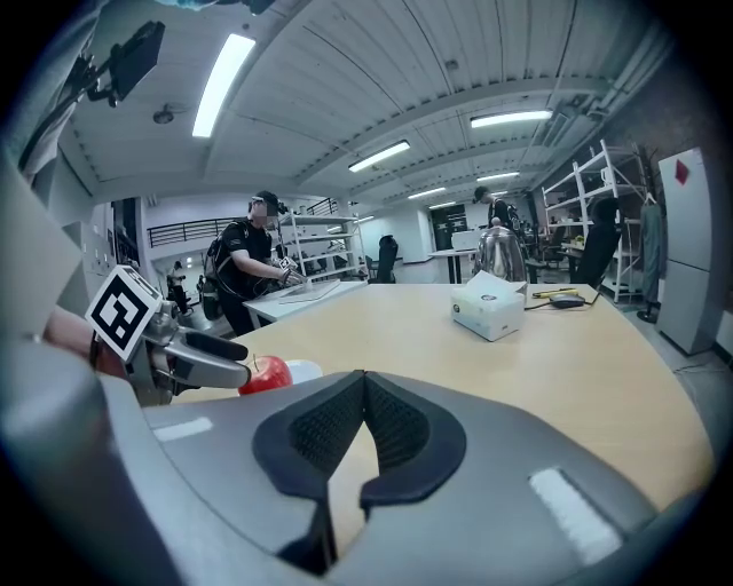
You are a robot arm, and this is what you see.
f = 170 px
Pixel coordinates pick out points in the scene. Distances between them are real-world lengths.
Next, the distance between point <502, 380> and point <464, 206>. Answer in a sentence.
Measured point to point, point <502, 380> and point <464, 206> are 525.2 cm apart.
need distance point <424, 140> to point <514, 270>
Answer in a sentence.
Measured point to point, point <424, 140> and point <514, 270> are 345.0 cm apart.
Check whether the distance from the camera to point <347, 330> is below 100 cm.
Yes
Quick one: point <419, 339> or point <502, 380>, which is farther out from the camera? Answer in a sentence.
Of point <502, 380> and point <419, 339>, the one with the larger depth is point <419, 339>.
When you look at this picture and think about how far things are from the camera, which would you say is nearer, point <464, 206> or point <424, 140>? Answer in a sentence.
Comparing point <464, 206> and point <424, 140>, the smaller distance from the camera belongs to point <424, 140>.
